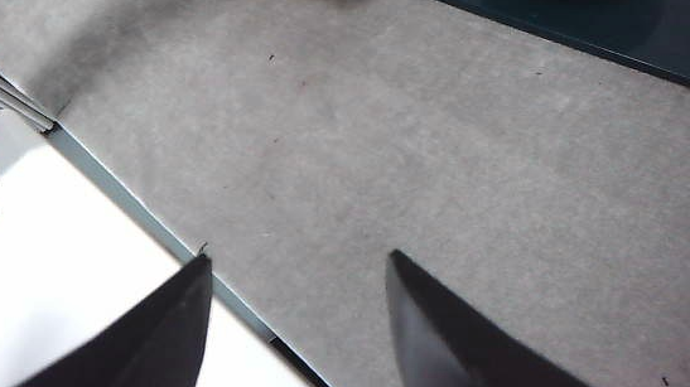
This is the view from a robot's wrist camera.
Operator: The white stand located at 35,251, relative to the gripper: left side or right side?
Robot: Left for the white stand located at 35,251.
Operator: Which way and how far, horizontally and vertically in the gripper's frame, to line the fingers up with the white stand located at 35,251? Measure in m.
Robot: Move the gripper 0.209 meters left and 0.181 meters down.
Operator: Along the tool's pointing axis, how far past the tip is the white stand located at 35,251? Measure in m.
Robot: Around 0.289 meters to go.
